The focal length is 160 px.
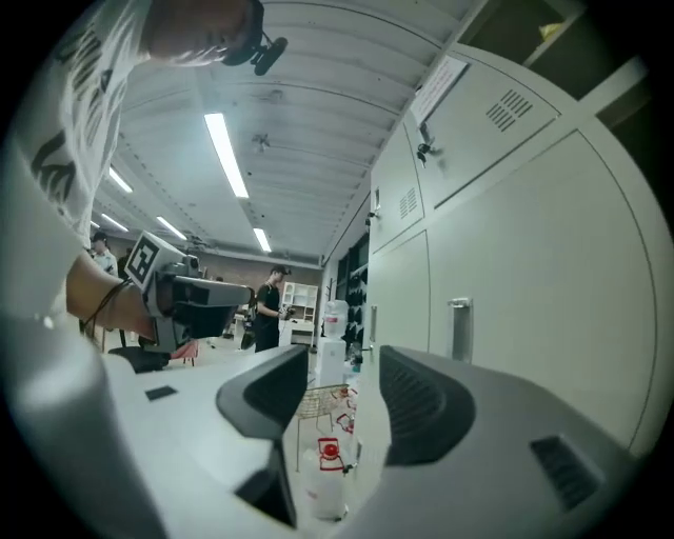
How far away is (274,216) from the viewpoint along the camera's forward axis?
2.999 meters

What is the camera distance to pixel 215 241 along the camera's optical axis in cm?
416.9

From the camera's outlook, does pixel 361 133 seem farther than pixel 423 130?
Yes

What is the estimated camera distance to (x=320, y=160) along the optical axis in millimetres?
1744

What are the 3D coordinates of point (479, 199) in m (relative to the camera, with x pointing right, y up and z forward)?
(0.204, 0.102, 0.184)

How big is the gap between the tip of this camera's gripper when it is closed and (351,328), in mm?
2931

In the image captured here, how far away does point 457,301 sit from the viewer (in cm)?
20.6

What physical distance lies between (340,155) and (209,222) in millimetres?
3593

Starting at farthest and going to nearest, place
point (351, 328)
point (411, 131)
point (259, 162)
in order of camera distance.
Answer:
1. point (351, 328)
2. point (259, 162)
3. point (411, 131)

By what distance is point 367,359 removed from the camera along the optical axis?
453 mm

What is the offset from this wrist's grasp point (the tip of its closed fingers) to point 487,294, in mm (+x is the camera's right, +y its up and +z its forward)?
(193, 18, 56)

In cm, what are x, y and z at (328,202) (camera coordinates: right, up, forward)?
(-25.8, 108.7, 255.1)

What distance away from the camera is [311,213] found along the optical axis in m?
2.872

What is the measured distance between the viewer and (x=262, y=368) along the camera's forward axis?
2.49 inches

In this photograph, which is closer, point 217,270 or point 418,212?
point 418,212

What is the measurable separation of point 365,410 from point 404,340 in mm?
295

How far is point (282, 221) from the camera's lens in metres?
3.197

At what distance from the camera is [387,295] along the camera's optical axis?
418mm

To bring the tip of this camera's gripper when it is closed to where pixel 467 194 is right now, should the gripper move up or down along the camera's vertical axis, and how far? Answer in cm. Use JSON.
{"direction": "up", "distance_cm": 17.2}

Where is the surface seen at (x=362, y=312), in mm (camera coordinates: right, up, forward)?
(316, -731, 2515)

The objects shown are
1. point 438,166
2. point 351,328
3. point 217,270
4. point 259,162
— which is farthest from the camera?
point 217,270

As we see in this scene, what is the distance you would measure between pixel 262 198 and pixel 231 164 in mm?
1149

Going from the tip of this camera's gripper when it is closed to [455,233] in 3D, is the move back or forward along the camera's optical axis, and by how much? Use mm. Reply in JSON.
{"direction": "forward", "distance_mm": 122}

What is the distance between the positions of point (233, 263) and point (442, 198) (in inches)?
215.75

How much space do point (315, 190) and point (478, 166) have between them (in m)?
2.417

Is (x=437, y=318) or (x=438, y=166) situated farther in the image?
(x=438, y=166)

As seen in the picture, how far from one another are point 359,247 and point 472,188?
3.242 m
